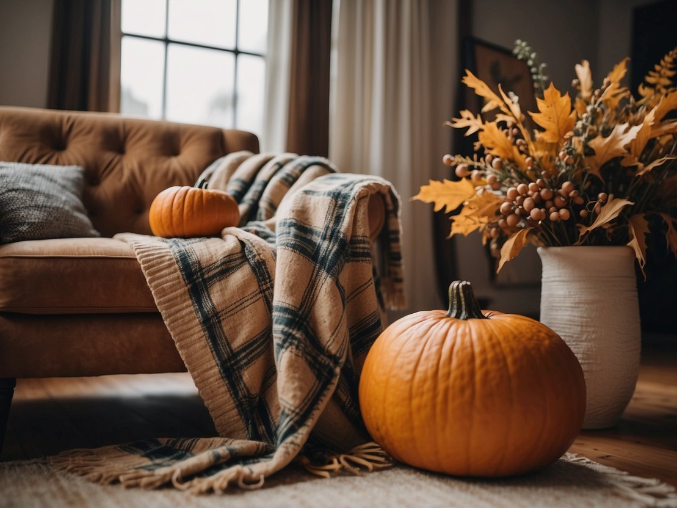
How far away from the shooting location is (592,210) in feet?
4.29

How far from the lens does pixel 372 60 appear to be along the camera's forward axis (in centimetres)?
308

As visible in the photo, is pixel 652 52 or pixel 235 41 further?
pixel 652 52

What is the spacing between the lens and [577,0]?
415 cm

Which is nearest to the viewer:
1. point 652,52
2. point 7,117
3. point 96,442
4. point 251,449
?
point 251,449

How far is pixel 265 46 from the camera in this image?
2.97 m

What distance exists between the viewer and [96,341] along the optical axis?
1.23 metres

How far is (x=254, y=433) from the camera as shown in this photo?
1.15 metres

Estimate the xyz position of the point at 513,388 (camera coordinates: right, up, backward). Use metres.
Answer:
(0.27, -0.21, -0.94)

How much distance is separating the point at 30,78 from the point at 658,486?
8.03ft

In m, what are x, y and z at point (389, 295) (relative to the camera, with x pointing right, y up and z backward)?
(0.13, -0.11, -1.58)

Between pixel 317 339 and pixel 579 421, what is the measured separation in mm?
476

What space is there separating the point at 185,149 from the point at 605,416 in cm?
147

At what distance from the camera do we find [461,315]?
1054mm

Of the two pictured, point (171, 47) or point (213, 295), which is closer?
point (213, 295)

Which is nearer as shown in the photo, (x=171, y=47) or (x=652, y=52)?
(x=171, y=47)

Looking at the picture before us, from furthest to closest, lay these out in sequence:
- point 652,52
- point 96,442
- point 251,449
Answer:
point 652,52
point 96,442
point 251,449

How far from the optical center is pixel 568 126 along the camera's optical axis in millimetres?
1330

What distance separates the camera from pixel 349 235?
4.11ft

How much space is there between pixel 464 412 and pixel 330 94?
2315 mm

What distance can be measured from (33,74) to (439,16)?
2.09 meters

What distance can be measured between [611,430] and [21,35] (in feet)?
7.90

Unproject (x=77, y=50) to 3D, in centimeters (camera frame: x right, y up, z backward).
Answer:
(-101, 79, -238)
